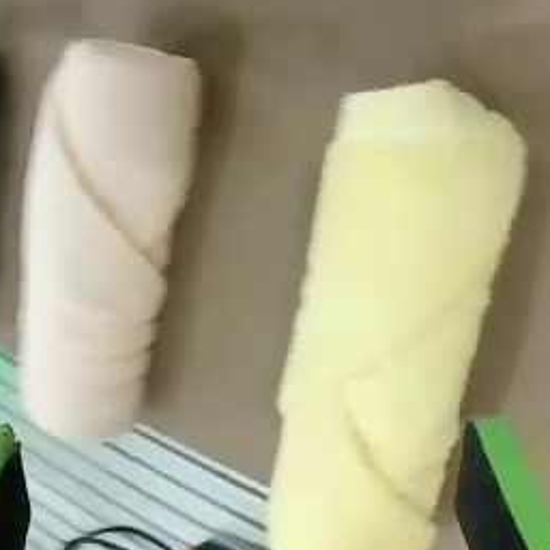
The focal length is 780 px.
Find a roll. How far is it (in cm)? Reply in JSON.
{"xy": [422, 175], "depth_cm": 27.2}
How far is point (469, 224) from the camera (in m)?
0.28
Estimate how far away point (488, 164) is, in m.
0.27
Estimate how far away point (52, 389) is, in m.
0.41
